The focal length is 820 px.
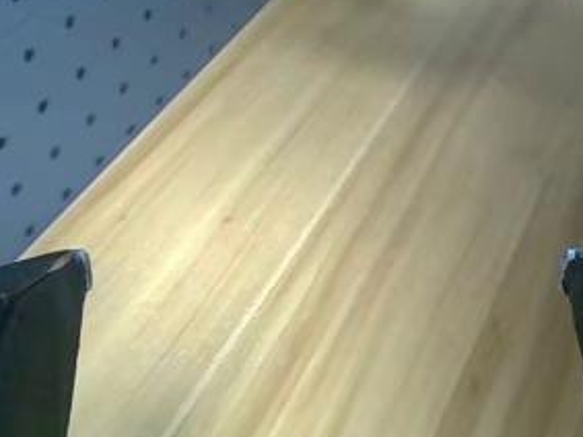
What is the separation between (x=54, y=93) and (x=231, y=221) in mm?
89

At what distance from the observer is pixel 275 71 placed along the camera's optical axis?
422 millimetres

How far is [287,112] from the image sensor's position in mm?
400

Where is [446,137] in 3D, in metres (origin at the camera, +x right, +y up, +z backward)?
(0.074, 0.039, -0.395)

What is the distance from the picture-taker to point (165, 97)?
397mm

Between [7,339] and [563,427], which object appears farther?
[563,427]

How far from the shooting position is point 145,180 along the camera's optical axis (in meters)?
0.362

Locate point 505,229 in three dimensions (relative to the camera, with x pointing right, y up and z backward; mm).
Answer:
(92, -5, -356)

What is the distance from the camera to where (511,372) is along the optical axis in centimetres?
30.6

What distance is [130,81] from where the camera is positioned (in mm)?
363

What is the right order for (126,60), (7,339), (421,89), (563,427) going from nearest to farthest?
(7,339)
(563,427)
(126,60)
(421,89)

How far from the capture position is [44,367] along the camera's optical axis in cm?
8.7

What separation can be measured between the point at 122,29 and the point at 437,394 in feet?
0.641

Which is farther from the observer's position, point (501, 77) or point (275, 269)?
point (501, 77)

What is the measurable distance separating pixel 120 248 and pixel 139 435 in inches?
3.46

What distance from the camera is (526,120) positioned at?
40.8 cm

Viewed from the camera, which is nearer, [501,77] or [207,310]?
[207,310]

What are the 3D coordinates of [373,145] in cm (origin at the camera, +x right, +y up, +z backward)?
(3.8, 3.4, -38.6)

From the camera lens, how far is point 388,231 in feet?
1.143

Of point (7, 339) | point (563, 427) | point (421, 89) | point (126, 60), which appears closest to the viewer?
point (7, 339)

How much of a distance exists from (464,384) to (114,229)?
0.154m

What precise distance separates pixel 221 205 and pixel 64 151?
0.070m

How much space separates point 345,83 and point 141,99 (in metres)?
0.107
